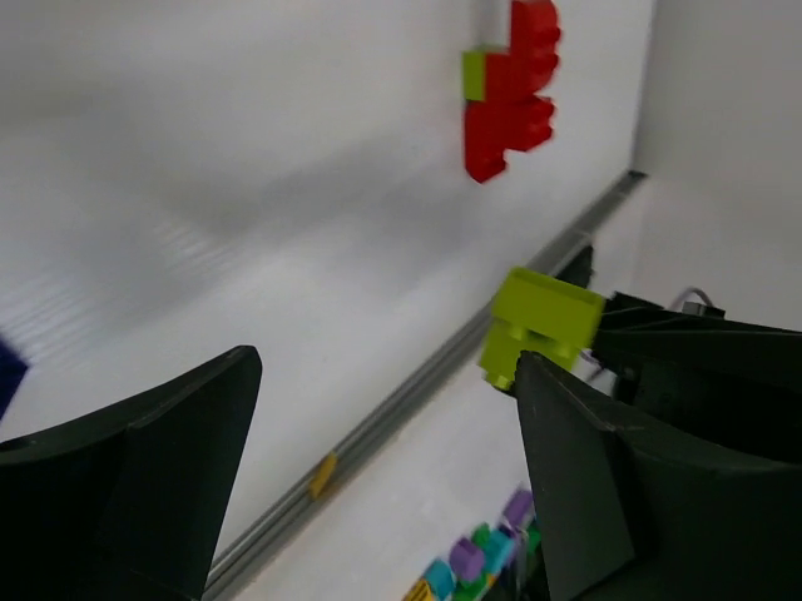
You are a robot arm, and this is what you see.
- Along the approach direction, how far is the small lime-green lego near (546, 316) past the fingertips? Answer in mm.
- ~16 mm.
